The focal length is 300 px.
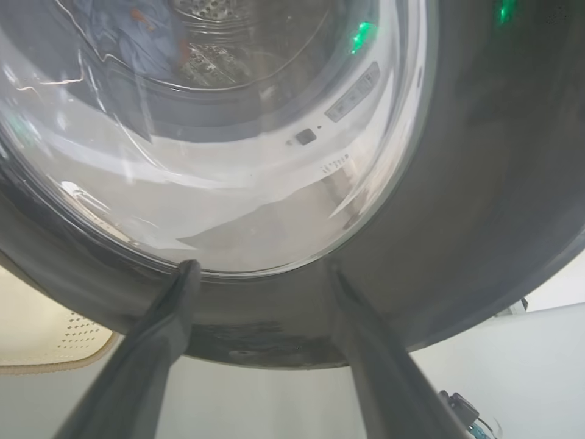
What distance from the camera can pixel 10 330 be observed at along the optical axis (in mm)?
401

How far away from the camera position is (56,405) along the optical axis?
0.410 metres

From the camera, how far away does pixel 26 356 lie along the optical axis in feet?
1.330

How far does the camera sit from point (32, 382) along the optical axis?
398 millimetres

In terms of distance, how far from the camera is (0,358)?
1.244 feet

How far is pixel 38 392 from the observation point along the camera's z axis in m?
0.398

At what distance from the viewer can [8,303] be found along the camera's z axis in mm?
409

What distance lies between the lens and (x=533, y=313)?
47.7 centimetres
